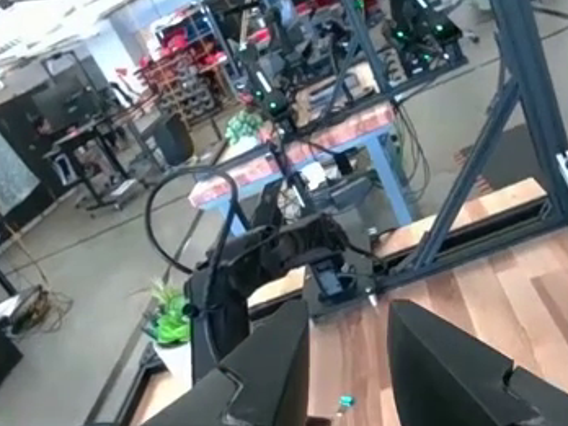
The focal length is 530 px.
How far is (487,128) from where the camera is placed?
0.70m

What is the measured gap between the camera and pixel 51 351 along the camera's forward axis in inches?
141.80

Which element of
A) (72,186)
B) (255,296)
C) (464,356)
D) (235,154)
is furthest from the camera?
(72,186)

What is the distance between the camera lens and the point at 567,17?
4788 mm

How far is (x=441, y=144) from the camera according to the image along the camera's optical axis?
3416 millimetres

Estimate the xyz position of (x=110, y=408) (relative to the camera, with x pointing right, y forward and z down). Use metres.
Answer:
(-0.870, 2.650, 0.985)

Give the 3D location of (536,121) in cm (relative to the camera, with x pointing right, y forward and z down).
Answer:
(33.4, 68.6, -12.1)

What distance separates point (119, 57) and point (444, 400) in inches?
232.43

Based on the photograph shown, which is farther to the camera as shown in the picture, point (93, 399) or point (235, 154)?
point (93, 399)

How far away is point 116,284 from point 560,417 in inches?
171.51

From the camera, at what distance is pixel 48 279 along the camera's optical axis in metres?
4.99

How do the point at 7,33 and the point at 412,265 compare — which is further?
the point at 7,33

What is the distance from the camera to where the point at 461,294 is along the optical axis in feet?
2.38

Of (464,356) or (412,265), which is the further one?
(412,265)

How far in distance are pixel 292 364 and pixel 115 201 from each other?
6.52 metres

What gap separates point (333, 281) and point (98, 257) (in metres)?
4.62

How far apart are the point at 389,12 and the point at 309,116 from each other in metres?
0.58

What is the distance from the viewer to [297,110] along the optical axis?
2.24 meters

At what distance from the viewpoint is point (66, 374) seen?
3.20 m

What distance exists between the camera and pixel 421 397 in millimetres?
84

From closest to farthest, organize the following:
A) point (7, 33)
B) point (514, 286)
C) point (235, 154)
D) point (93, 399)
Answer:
point (514, 286) → point (235, 154) → point (93, 399) → point (7, 33)

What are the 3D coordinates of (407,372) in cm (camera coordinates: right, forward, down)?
(2.2, 9.1, 2.8)

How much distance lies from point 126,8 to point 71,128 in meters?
1.35
